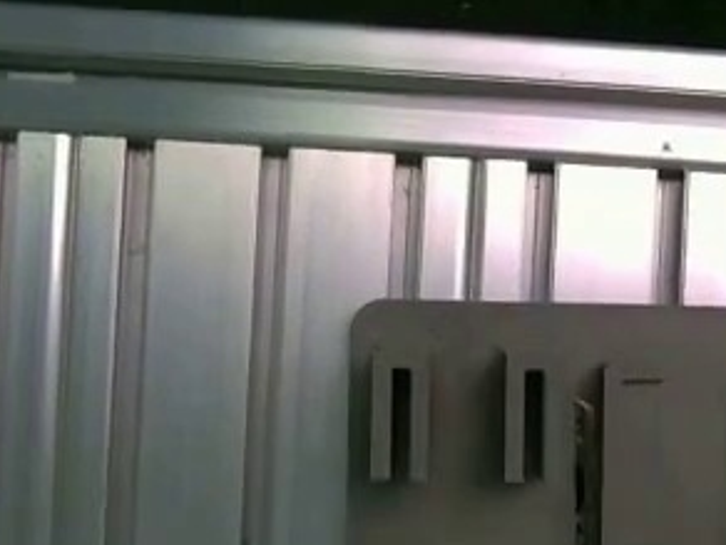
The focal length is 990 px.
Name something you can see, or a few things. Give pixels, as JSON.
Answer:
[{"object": "ram", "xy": [583, 526]}]

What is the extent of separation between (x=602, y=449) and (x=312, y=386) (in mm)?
87

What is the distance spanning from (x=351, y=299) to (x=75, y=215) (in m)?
0.083

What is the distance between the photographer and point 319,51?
298mm

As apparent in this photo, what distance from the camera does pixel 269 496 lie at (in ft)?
0.960

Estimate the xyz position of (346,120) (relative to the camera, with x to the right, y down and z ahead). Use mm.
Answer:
(-4, -44, 298)

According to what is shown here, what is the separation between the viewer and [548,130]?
291 mm

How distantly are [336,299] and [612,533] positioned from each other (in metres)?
0.105

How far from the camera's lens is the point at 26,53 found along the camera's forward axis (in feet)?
1.008

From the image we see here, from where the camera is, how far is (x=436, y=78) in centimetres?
29.4

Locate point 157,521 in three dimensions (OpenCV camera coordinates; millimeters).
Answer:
(-59, 73, 296)

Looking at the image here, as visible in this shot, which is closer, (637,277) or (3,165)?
(637,277)

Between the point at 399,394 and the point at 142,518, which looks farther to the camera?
the point at 142,518

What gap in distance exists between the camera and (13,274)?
304 millimetres

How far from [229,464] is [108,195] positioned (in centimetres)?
8.6

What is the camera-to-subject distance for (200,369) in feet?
0.975

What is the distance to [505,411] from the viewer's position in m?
0.264

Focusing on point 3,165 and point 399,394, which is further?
point 3,165
